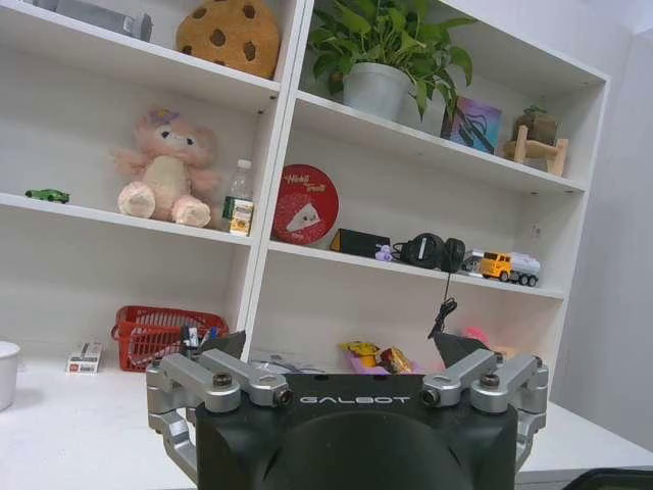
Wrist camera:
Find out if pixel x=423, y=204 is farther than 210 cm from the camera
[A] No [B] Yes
[A]
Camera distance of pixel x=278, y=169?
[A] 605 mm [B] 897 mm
[B]
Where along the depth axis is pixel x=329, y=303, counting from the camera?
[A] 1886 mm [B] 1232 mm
[B]
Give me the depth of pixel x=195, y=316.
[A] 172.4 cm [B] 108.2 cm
[B]
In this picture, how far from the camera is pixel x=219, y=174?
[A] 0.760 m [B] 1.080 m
[B]
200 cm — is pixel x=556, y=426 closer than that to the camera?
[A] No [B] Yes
[B]
